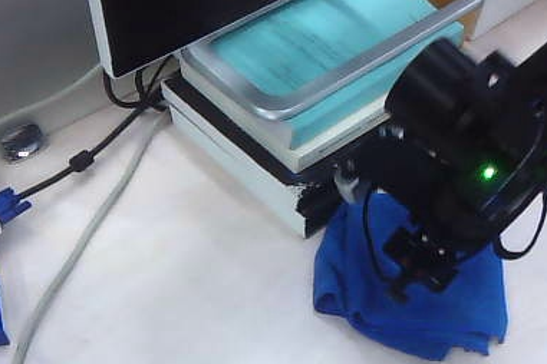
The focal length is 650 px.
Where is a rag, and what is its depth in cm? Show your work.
Location: (427, 318)
Edge pixels: (323, 238), (506, 331)
Size in the image = √((506 - 323)² + (331 - 238)²) = 205 px
Actual size ≈ 18.6 cm
Depth = focal length × actual size / size in the image = 650 × 18.6 / 205 = 59.0 cm
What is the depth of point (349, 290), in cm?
58.0
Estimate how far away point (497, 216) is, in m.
0.445
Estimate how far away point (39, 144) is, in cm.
68.1
